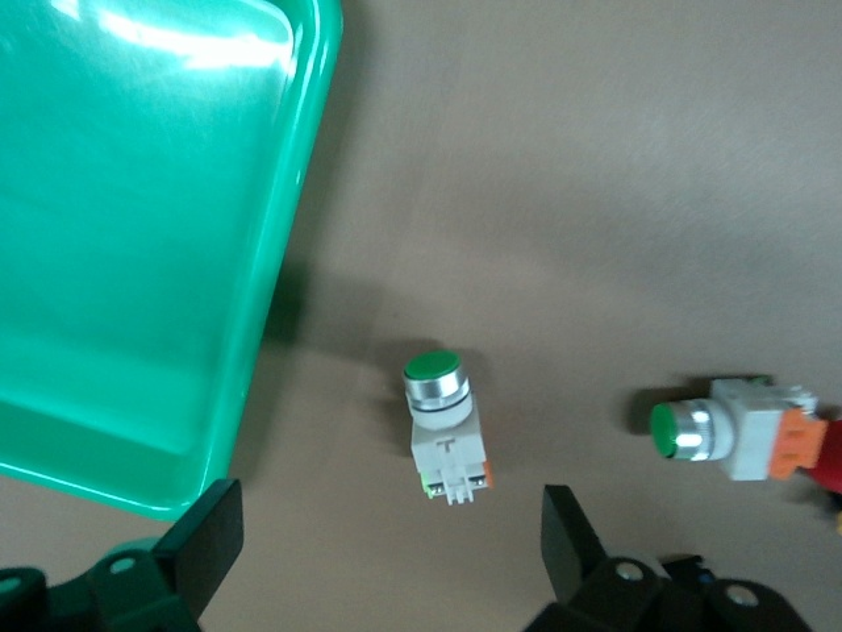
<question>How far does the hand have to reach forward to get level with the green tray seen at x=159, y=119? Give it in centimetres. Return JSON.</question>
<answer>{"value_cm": 5.0}</answer>
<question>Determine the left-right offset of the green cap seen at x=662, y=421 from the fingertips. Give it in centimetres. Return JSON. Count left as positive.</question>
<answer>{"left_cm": -12.0}</answer>
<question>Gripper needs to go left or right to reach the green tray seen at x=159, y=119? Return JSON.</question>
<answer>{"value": "left"}</answer>
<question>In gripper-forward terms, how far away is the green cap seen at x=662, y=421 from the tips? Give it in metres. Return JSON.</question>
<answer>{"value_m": 0.072}</answer>
